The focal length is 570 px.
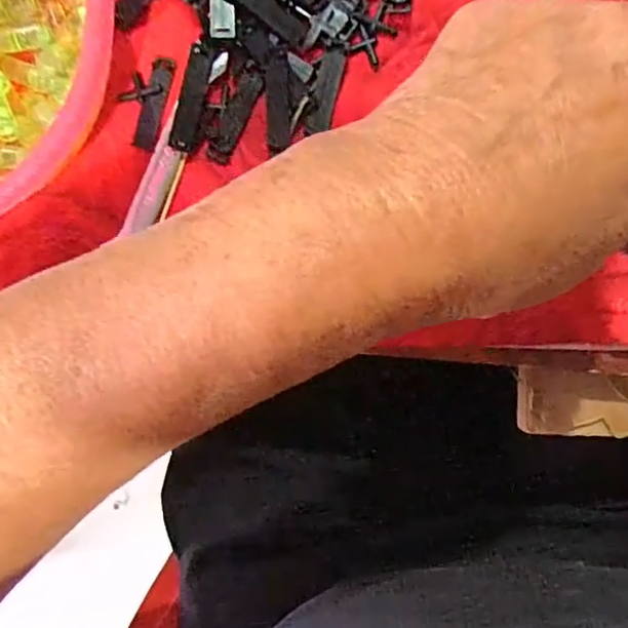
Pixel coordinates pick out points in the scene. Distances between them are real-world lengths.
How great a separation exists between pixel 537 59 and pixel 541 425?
180mm

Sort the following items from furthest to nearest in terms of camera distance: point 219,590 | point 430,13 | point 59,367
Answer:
1. point 219,590
2. point 430,13
3. point 59,367

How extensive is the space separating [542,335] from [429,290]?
14.4 cm

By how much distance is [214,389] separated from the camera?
0.125m

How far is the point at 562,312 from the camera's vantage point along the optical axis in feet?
0.819

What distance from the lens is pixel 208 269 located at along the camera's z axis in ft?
0.403

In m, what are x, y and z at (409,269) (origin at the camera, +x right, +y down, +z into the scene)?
(0.021, -0.010, 0.124)

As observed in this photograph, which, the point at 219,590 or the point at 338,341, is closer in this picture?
the point at 338,341

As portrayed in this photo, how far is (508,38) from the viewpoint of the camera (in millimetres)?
151

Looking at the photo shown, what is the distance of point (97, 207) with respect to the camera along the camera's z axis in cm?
26.4

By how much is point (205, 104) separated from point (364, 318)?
173mm

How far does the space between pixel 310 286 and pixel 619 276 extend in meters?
0.184

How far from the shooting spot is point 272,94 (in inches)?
10.02

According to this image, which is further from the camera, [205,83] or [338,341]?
[205,83]

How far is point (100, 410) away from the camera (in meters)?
0.122

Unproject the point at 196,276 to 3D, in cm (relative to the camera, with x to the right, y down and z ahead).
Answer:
(-2.5, -0.8, 12.3)

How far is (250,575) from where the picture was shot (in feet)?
1.053

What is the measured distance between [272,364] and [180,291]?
0.025 metres

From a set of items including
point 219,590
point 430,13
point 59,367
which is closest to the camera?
point 59,367

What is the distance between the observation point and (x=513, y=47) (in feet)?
0.486

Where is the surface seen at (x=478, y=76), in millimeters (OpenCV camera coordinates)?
(42, -60, 145)

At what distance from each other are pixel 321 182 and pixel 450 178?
0.029 metres
